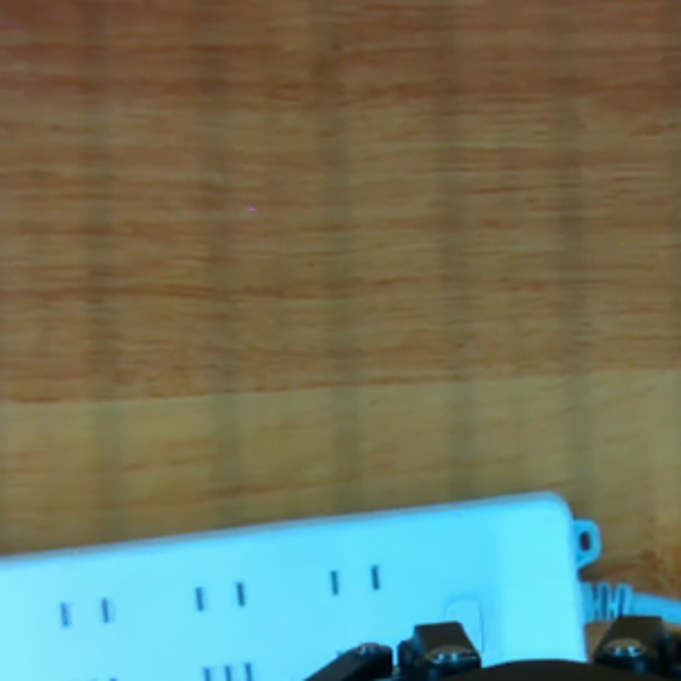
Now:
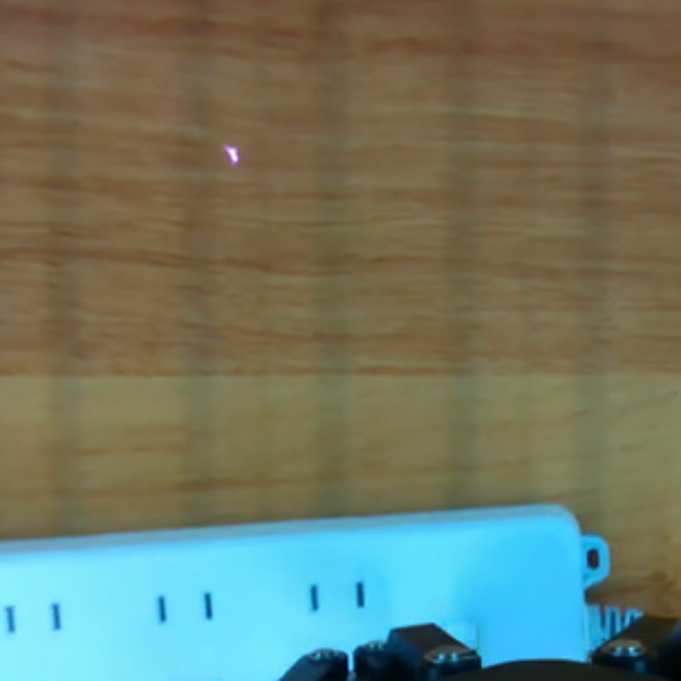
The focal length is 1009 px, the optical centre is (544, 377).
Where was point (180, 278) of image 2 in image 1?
[205, 307]
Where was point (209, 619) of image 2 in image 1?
[242, 605]
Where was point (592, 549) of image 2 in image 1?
[584, 533]
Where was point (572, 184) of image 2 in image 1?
[549, 205]
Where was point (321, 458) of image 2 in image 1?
[337, 461]
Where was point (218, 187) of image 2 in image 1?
[237, 225]
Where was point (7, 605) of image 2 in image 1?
[62, 602]
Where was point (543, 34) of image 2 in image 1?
[516, 74]
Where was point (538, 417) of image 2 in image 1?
[530, 415]
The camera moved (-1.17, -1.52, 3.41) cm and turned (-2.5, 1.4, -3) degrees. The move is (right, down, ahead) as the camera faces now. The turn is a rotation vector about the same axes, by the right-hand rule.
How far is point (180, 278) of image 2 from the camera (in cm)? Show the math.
In image 1: (205, 307)
Lens distortion: small
With the camera's turn undone = (205, 307) rotated by (2.5, -1.4, 3) degrees = (181, 243)
Parallax in y = 243 - 278 = -35 px
Pixels from centre = 243 - 377 = -134 px
Depth = (focal length * move down - pixels from centre * move ahead) / parallax = (1009 * (-1.52) - (-134) * 3.41) / (-35) = (-1533.68 - (-456.94)) / (-35) = -1076.74 / (-35) = 30.8 cm
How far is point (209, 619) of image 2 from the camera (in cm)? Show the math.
In image 1: (242, 605)
Lens distortion: small
With the camera's turn undone = (242, 605) rotated by (2.5, -1.4, 3) degrees = (207, 544)
Parallax in y = 544 - 619 = -75 px
Pixels from centre = 544 - 377 = 167 px
Depth = (focal length * move down - pixels from centre * move ahead) / parallax = (1009 * (-1.52) - 167 * 3.41) / (-75) = (-1533.68 - 569.47) / (-75) = -2103.15 / (-75) = 28.0 cm
